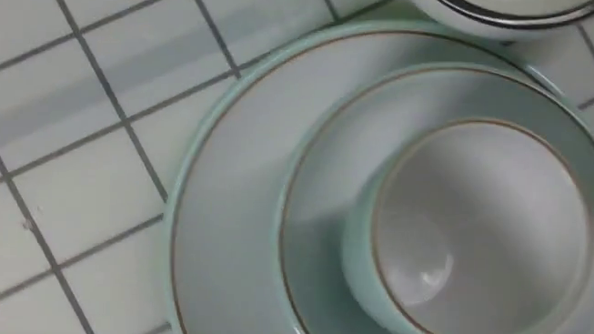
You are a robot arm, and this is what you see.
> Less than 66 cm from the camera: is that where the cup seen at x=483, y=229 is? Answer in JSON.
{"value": true}
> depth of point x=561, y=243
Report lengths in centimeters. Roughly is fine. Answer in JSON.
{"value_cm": 29}
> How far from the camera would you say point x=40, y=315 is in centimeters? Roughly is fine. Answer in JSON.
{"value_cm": 30}
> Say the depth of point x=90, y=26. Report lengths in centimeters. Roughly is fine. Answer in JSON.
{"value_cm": 32}
